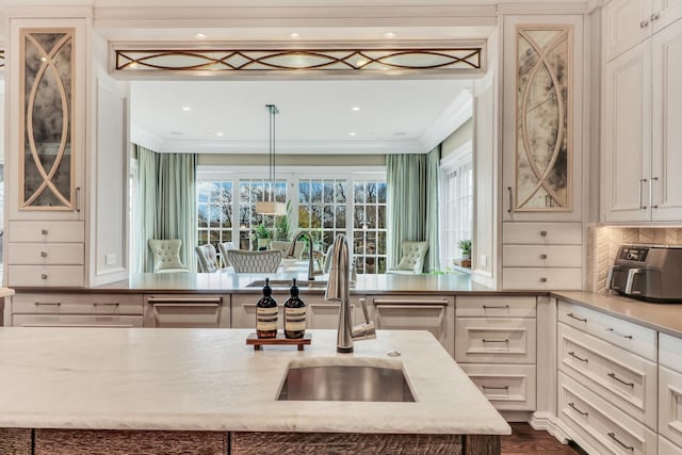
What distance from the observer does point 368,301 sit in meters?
2.64

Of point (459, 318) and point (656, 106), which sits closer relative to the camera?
point (656, 106)

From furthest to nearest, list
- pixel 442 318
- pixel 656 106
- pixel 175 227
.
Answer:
pixel 175 227, pixel 442 318, pixel 656 106

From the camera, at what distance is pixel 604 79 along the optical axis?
2539 mm

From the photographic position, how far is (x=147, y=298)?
265 cm

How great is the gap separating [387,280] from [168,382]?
2.15m

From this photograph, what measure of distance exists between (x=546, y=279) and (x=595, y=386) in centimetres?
71

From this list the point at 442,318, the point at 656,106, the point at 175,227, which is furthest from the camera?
the point at 175,227

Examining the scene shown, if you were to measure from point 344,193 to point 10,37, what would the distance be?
4911 mm

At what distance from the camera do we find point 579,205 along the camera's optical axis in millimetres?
2664

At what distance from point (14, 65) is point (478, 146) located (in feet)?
10.2

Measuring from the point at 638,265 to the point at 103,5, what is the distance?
3.46 meters

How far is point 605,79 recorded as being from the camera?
2527 millimetres

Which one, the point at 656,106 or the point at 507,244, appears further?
the point at 507,244

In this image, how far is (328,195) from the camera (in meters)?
7.14

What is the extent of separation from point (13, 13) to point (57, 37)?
1.01 feet

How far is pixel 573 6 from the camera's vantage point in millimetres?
2645

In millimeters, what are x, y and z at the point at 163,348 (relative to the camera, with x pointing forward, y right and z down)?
(1390, -569, 389)

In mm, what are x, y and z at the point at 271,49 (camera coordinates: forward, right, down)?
(2930, -471, -1202)

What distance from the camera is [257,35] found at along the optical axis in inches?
113

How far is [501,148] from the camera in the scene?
270cm

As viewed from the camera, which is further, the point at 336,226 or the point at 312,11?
the point at 336,226

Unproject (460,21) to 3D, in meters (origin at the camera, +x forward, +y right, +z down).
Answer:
(2.73, 0.76, -1.30)
